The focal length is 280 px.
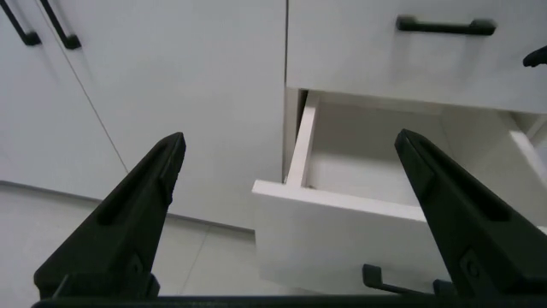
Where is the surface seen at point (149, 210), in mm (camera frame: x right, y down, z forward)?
(-39, 17, 91)

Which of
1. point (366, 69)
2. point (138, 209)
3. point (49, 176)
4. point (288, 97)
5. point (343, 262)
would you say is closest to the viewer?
point (138, 209)

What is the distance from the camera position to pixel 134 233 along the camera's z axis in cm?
7.9

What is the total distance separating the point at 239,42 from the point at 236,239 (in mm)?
555

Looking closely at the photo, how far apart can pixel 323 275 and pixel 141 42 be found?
0.44 metres

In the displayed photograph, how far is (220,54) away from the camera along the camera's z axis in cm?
42.1

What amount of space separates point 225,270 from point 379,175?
1.536ft

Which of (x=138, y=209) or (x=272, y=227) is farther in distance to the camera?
(x=272, y=227)

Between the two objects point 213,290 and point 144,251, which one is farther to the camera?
point 213,290

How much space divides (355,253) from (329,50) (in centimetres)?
26.7

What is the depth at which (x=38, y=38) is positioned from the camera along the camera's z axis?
0.47m

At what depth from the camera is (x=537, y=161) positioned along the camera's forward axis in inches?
14.45

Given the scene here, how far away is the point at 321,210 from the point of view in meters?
0.29

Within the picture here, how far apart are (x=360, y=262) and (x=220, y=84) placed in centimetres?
33.4

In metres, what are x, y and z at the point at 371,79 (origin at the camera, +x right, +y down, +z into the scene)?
(0.145, -0.114, 0.398)

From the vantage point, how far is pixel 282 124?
0.48 meters

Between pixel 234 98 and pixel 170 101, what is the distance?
124mm

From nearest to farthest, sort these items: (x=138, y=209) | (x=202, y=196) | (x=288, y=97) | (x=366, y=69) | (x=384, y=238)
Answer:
(x=138, y=209) < (x=384, y=238) < (x=366, y=69) < (x=288, y=97) < (x=202, y=196)

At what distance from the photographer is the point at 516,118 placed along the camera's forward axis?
43.4 cm

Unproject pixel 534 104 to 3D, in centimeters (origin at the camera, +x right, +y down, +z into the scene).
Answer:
(36.1, -7.3, 37.4)

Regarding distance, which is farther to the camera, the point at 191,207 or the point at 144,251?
the point at 191,207

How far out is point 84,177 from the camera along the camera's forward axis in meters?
0.74

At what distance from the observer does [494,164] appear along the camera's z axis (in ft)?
1.44
